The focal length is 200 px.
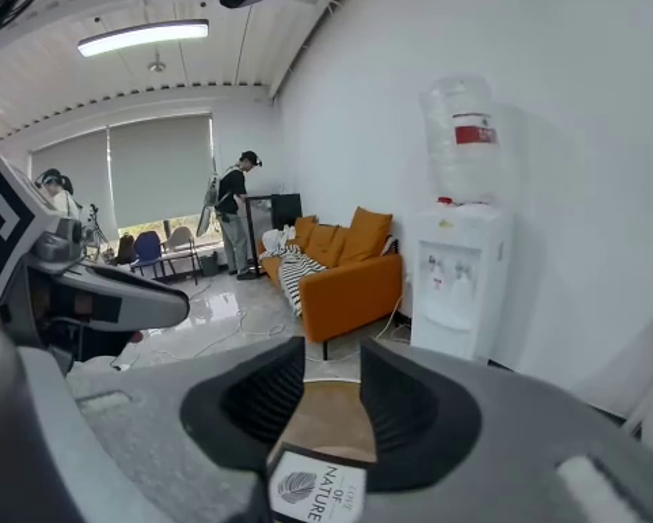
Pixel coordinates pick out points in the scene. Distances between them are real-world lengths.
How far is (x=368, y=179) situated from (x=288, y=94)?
2.247 meters

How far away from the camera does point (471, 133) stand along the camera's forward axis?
0.500m

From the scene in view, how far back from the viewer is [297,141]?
94.12 inches

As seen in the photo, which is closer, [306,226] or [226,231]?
[306,226]

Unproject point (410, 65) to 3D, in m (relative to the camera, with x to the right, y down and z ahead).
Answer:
(0.478, -1.078, 0.786)

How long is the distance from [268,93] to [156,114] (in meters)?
1.897

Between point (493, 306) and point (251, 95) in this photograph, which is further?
point (251, 95)

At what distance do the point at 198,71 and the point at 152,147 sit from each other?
1.433m

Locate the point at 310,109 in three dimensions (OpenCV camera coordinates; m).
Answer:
(-0.189, -1.698, 1.914)

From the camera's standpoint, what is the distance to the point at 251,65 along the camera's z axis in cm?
201.2

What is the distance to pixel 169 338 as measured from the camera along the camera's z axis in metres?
1.487

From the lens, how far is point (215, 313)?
1.902 metres

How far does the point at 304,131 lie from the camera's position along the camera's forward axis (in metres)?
2.149

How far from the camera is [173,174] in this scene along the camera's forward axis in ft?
8.711

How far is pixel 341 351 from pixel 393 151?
1.310 meters

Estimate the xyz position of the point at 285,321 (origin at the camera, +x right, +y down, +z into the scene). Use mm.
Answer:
(-340, 506, 1688)

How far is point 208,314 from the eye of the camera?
1.879 metres

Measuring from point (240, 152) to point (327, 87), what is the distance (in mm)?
1945

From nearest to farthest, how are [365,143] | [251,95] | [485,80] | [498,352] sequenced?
[485,80] < [498,352] < [365,143] < [251,95]

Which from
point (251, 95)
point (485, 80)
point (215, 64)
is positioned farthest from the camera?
point (251, 95)

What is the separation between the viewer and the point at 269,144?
9.842ft

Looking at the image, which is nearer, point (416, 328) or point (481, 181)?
point (481, 181)

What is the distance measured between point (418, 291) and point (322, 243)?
1.132m
